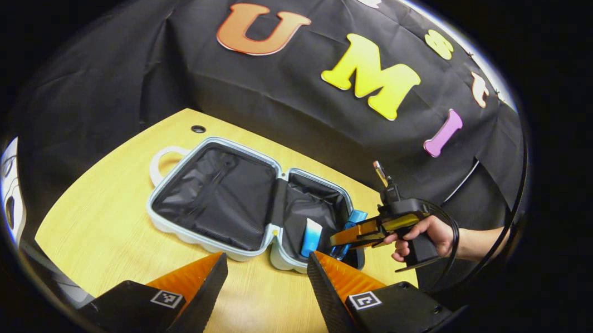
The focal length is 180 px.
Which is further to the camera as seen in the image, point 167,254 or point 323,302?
point 167,254

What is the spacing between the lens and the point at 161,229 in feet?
0.671

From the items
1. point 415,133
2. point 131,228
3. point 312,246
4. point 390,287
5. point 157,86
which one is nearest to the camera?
point 390,287

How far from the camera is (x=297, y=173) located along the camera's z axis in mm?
497

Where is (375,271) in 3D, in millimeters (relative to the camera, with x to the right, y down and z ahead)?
(261, 356, 416)

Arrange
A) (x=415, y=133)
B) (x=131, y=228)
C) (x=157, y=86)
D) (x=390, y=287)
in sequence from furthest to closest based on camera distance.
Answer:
1. (x=415, y=133)
2. (x=157, y=86)
3. (x=131, y=228)
4. (x=390, y=287)

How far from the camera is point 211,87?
0.559m

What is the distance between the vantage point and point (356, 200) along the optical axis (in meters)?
0.687

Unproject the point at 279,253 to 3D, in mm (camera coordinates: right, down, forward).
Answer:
(-24, 157, 250)

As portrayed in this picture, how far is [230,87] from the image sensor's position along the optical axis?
56.8cm

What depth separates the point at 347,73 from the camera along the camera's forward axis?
0.542 meters

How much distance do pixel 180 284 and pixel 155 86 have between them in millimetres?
818

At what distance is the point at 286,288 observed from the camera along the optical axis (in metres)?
0.256

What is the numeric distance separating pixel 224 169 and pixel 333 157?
0.499 m

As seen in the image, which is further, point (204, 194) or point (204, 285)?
point (204, 194)

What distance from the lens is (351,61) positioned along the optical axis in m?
0.511

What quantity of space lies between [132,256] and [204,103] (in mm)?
647

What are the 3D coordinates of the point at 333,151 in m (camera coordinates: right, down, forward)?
(0.156, -0.073, 0.735)

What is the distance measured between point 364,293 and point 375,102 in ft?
2.296

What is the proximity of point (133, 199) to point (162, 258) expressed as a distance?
146mm

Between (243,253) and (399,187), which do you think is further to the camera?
(399,187)

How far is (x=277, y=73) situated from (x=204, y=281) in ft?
2.166

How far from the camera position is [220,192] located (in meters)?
0.317
